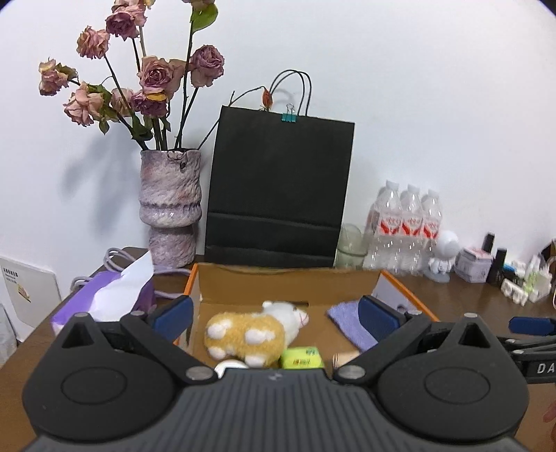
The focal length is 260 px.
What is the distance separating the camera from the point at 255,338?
10.37 inches

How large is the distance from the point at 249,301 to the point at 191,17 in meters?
0.453

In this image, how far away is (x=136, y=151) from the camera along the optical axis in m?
0.536

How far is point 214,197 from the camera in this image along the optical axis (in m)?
0.461

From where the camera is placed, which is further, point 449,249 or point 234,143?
point 449,249

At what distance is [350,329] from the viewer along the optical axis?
366 mm

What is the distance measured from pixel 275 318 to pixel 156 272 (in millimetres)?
283

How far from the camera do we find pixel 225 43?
18.23 inches

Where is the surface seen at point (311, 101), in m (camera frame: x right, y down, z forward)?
(0.078, -0.293, 0.517)

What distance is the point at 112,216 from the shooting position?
58.1cm

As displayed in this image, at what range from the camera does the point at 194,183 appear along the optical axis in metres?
0.482

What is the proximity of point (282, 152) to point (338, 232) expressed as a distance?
0.598 feet

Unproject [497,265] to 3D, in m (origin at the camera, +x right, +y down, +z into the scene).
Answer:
(0.657, 0.093, 0.557)

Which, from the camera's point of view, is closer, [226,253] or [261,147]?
[261,147]

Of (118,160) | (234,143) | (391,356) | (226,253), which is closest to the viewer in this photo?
(391,356)

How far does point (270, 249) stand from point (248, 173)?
149 mm

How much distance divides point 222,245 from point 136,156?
31.7 centimetres

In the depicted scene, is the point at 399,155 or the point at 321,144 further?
the point at 399,155

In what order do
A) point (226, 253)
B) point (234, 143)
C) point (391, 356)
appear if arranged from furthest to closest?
point (226, 253) > point (234, 143) > point (391, 356)

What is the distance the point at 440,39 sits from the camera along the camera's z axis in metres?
0.448

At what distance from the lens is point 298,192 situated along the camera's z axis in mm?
469

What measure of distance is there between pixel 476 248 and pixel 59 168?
4.152 feet

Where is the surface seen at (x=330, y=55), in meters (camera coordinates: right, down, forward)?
(0.123, -0.405, 0.480)
